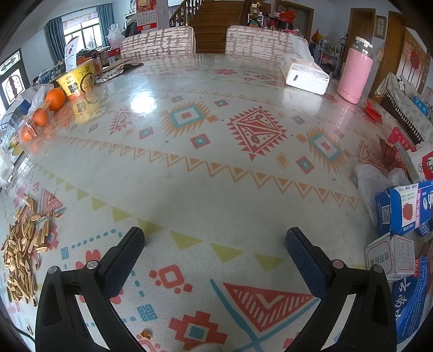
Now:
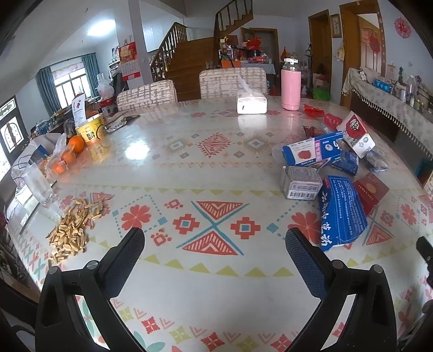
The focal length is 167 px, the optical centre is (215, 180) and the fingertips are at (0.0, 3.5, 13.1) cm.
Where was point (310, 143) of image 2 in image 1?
[414, 191]
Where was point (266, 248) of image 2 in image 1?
out of view
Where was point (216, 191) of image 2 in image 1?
[266, 261]
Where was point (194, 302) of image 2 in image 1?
out of view
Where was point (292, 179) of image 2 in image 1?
[397, 270]
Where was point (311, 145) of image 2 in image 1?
[414, 196]
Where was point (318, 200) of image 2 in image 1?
[396, 285]
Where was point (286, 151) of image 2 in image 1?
[393, 199]
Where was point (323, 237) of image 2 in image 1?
out of view
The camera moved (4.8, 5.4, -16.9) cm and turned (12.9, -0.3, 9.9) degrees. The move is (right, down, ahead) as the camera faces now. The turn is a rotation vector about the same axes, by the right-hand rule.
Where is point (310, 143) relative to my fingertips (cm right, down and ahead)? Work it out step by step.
Same point in image 1: (414, 191)
Lens distortion: too large to triangulate
Estimated depth: about 24.1 cm
Right of the camera: about 15.7 cm
Down from the camera: about -6.2 cm
Offset = (right, down, depth) - fingertips = (15.7, -6.2, 24.1) - (0.0, 3.5, 13.1) = (15.7, -9.7, 11.0) cm
Is that point where the fingertips would close? no
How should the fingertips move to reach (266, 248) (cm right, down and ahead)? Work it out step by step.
Same point in image 1: out of view, so can't triangulate
Estimated depth: about 17.7 cm
Right of the camera: about 6.0 cm
Down from the camera: about 8.0 cm
Offset = (right, down, depth) - fingertips = (6.0, 8.0, 17.7) - (0.0, 3.5, 13.1) = (6.0, 4.5, 4.6) cm
Is that point where the fingertips would close? no
